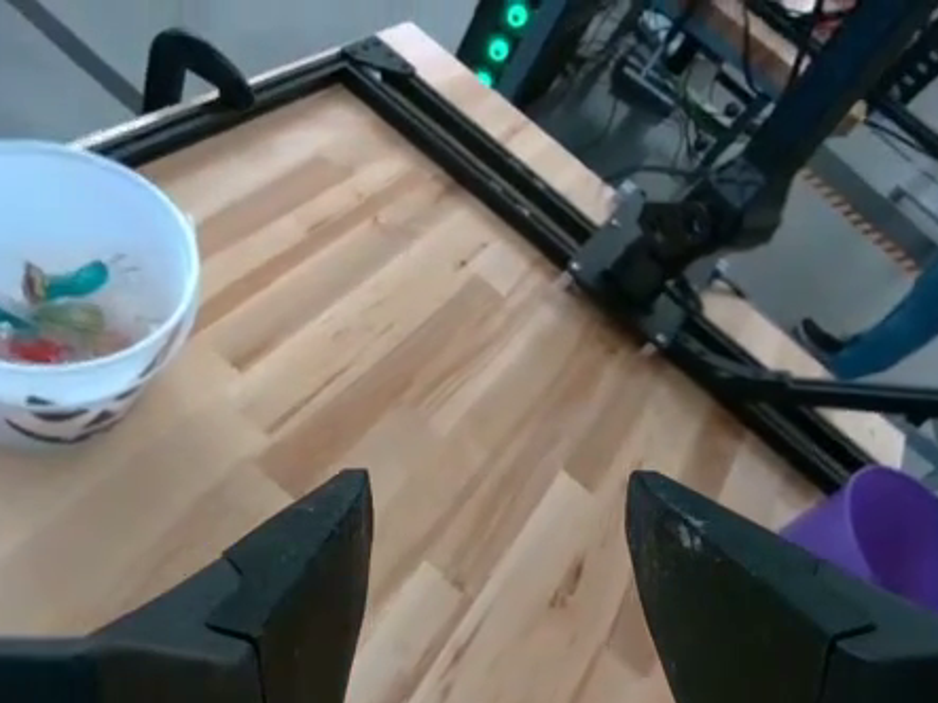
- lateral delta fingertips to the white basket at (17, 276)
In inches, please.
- Approximately 9.9 inches to the left.
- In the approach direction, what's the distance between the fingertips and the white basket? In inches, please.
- 11.2 inches from the fingertips.
